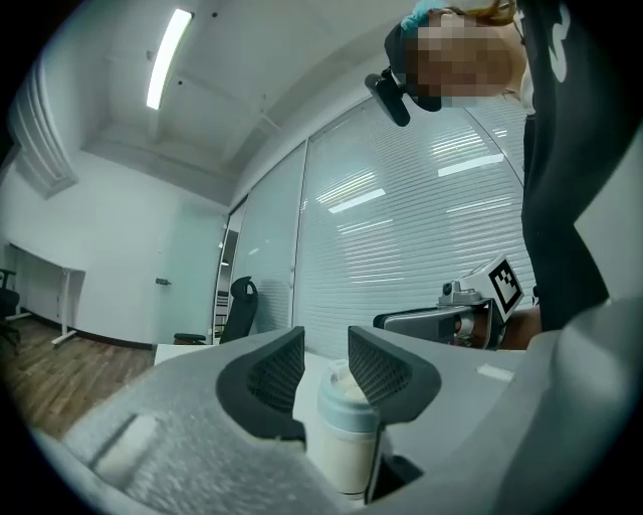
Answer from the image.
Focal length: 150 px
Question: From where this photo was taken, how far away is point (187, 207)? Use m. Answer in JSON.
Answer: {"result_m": 1.93}

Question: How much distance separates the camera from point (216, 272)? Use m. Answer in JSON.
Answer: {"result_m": 2.21}

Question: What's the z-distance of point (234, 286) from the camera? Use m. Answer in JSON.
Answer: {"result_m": 1.04}

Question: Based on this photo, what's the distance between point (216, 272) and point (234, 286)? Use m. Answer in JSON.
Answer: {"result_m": 1.61}

